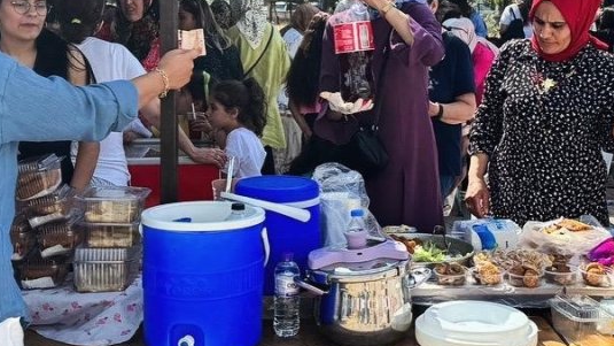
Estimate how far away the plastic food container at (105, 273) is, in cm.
251.0
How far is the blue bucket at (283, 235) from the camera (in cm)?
251.2
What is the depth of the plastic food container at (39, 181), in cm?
256.6
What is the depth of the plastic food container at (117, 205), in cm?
255.5
